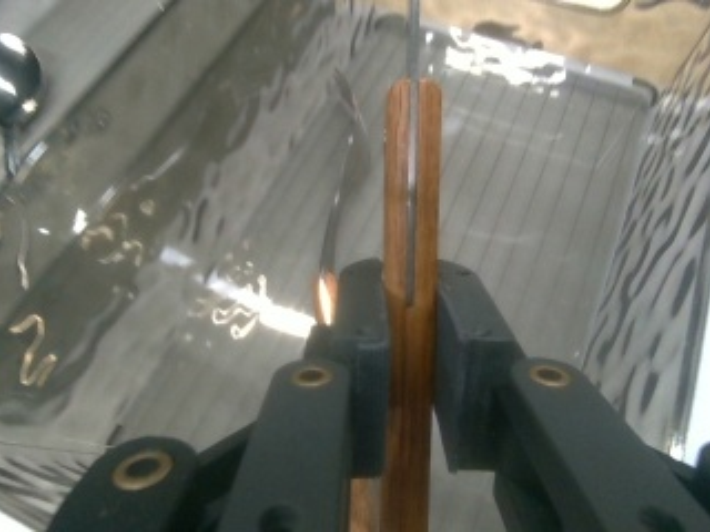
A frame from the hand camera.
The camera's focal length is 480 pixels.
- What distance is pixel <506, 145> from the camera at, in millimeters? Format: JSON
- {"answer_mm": 229}
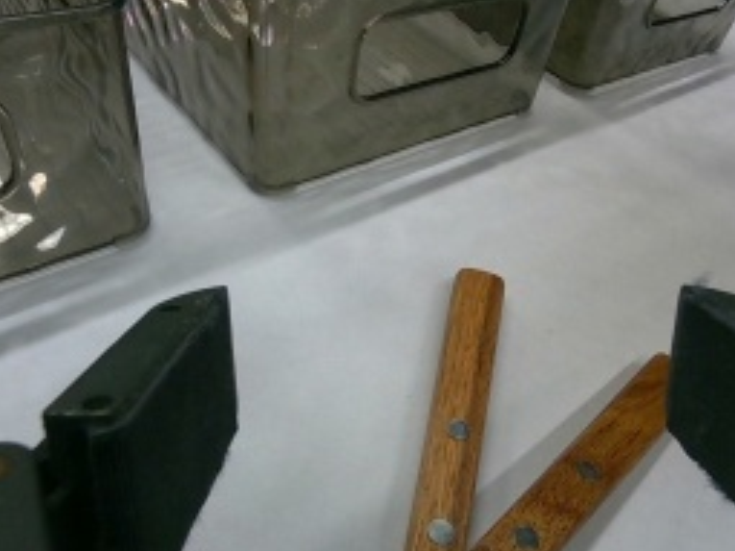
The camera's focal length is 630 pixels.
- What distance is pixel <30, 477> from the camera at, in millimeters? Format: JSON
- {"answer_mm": 63}
